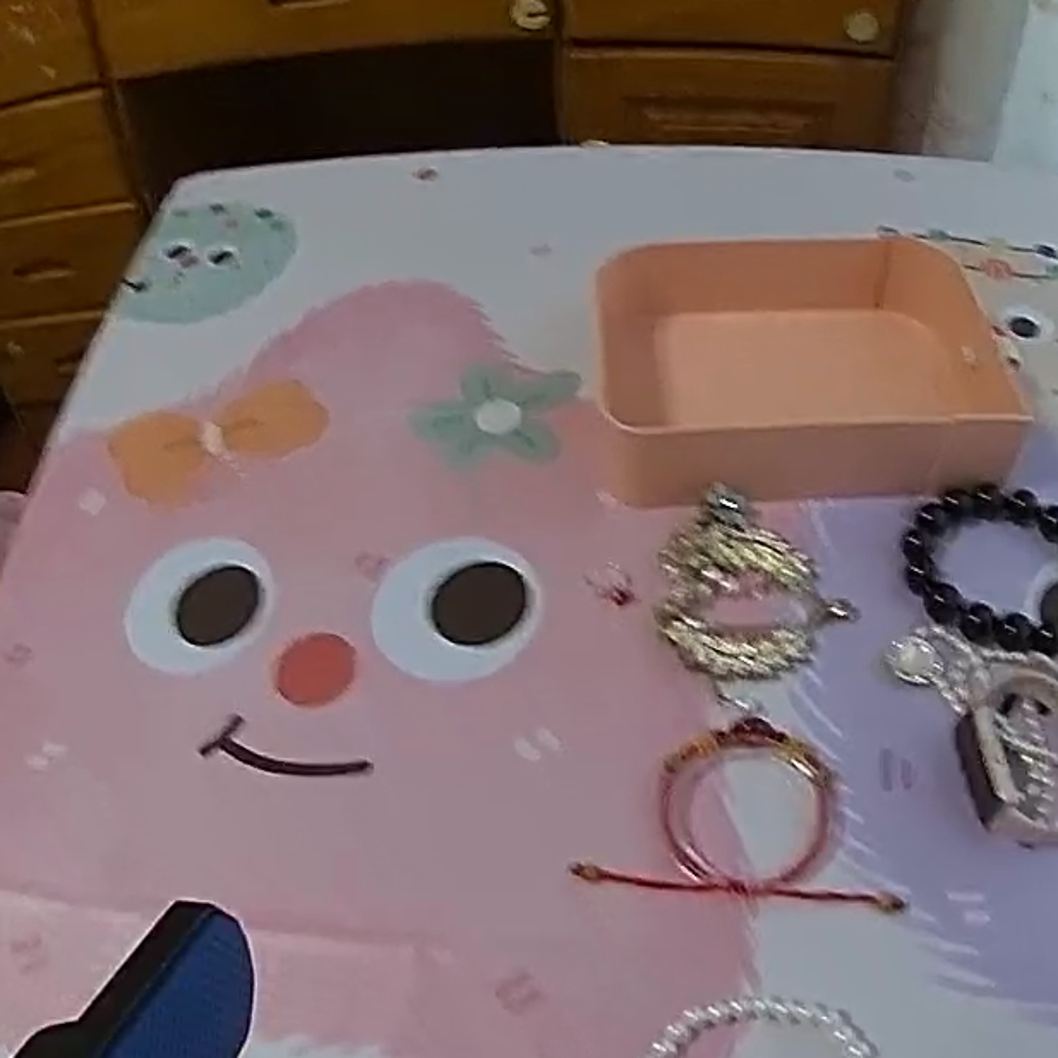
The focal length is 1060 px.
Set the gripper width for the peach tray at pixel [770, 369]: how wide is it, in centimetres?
Roughly 18.4 centimetres
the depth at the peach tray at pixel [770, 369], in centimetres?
Roughly 50.1 centimetres
